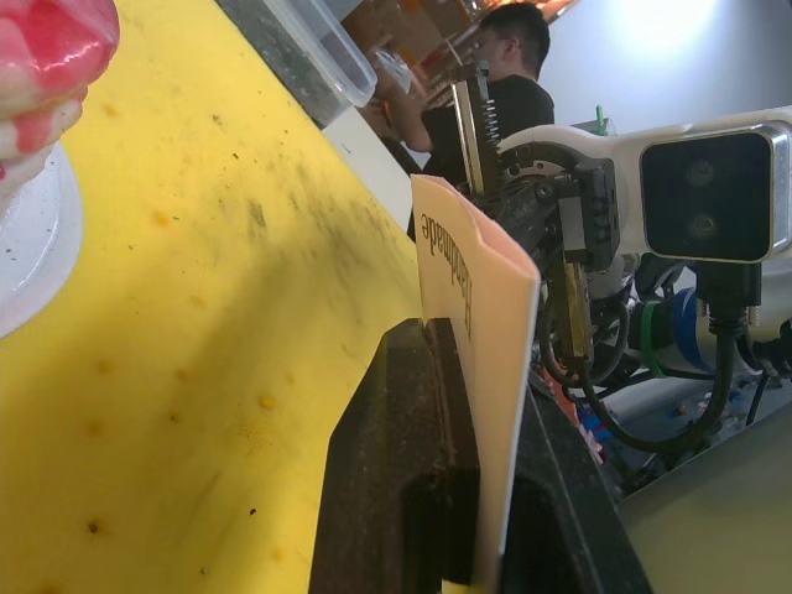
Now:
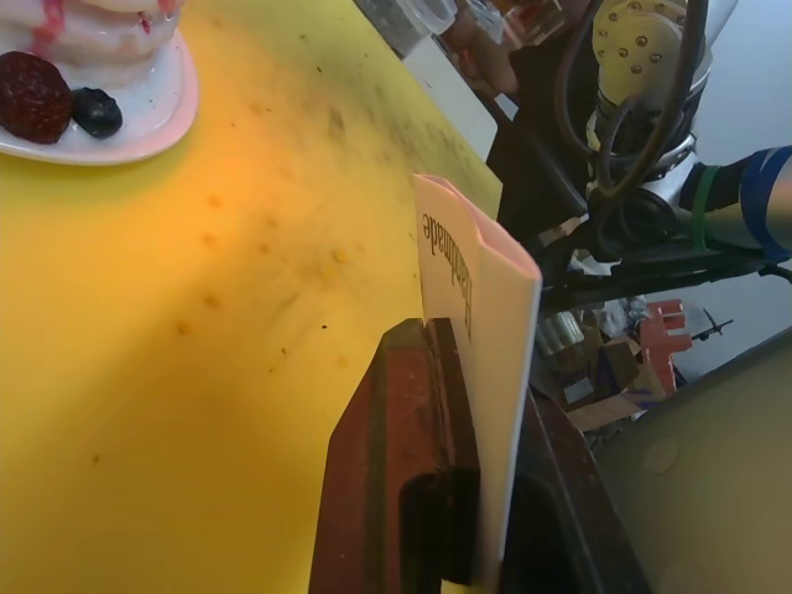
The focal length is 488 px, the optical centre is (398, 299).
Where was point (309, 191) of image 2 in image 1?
[228, 318]
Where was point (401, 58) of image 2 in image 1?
[321, 128]
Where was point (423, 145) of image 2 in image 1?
[350, 229]
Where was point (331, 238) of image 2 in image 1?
[255, 376]
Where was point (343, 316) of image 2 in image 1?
[275, 484]
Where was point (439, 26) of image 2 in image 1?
[361, 99]
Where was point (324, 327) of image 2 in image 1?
[253, 511]
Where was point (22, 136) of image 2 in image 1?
out of view
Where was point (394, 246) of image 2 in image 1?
[327, 366]
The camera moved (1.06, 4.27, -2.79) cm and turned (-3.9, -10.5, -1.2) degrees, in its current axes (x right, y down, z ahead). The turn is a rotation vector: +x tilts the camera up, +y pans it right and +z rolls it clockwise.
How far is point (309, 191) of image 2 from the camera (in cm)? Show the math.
Same point in image 1: (228, 318)
Lens distortion: small
Without the rotation = (228, 318) rotated by (3.9, 10.5, 1.2) degrees = (323, 282)
Disparity in y = 282 − 191 = 91 px
Pixels from centre = 282 − 299 = -17 px
Depth = (focal length × move down − pixels from centre × move ahead) ÷ disparity = (488 × 4.27 − (-17) × (-2.79)) ÷ 91 = (2083.76 − 47.43) ÷ 91 = 2036.33 ÷ 91 = 22.4 cm
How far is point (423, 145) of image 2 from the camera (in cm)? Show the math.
Same point in image 1: (350, 229)
Lens distortion: small
Without the rotation = (350, 229) rotated by (3.9, 10.5, 1.2) degrees = (442, 195)
Disparity in y = 195 − 145 = 50 px
Pixels from centre = 195 − 299 = -104 px
Depth = (focal length × move down − pixels from centre × move ahead) ÷ disparity = (488 × 4.27 − (-104) × (-2.79)) ÷ 50 = (2083.76 − 290.16) ÷ 50 = 1793.6 ÷ 50 = 35.9 cm
